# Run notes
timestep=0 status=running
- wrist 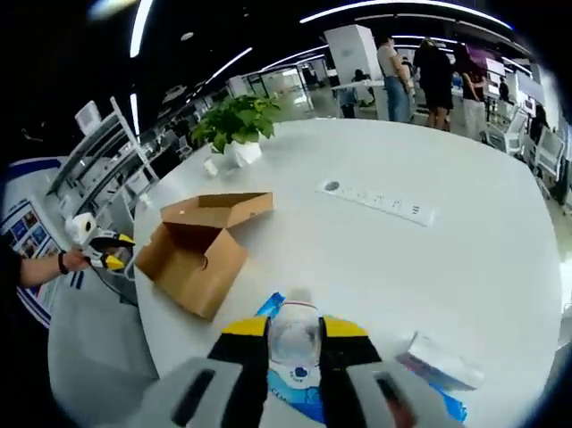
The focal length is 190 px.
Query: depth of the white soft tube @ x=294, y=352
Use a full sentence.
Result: The camera sees the white soft tube @ x=294, y=352 at a depth of 8.3 cm.
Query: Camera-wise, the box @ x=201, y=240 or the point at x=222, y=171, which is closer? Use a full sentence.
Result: Between the box @ x=201, y=240 and the point at x=222, y=171, the one more in the foreground is the box @ x=201, y=240.
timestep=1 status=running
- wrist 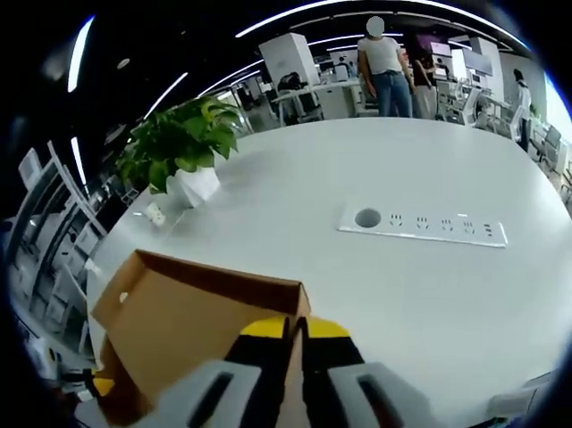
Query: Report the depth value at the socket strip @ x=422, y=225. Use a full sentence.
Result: The image puts the socket strip @ x=422, y=225 at a depth of 23.2 cm.
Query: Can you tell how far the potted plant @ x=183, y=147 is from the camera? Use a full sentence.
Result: The potted plant @ x=183, y=147 is at a depth of 35.4 cm.
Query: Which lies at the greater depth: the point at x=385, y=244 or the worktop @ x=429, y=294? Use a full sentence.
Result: In terms of distance to the camera, between the point at x=385, y=244 and the worktop @ x=429, y=294 the larger belongs to the point at x=385, y=244.
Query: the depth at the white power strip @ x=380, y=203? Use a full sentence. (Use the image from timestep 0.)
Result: The depth at the white power strip @ x=380, y=203 is 36.8 cm.
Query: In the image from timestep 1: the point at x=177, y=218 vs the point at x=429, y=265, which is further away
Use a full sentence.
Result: Of the two, the point at x=177, y=218 and the point at x=429, y=265, the farther is the point at x=177, y=218.
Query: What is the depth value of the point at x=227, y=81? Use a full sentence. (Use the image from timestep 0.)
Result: From the lens, the point at x=227, y=81 is about 419.5 cm away.
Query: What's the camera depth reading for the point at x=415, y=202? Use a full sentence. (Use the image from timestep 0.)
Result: The range from the camera to the point at x=415, y=202 is 33.8 cm.
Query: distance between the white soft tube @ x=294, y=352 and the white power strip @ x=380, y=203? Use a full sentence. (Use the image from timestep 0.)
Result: The 3D distance between the white soft tube @ x=294, y=352 and the white power strip @ x=380, y=203 comes to 35.8 cm.
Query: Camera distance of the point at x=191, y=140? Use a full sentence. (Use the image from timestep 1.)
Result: The camera is separated from the point at x=191, y=140 by 36.1 cm.
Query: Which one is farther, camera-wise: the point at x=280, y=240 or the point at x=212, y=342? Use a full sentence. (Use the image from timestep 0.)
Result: From the camera's viewpoint, the farther of the point at x=280, y=240 and the point at x=212, y=342 is the point at x=280, y=240.
